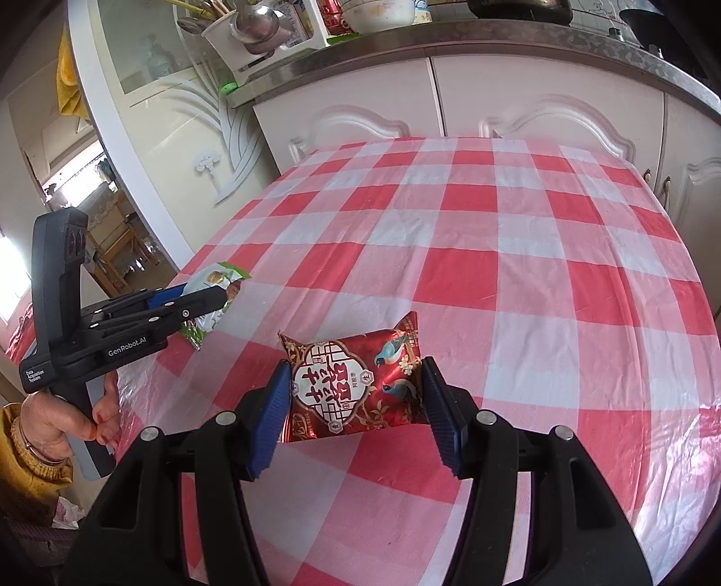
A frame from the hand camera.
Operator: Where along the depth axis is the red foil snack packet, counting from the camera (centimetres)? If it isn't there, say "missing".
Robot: The depth is 10.8 centimeters.
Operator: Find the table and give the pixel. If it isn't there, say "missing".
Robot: 495,235
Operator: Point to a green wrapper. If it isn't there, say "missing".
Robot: 216,280
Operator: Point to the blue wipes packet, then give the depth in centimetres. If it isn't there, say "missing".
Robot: missing
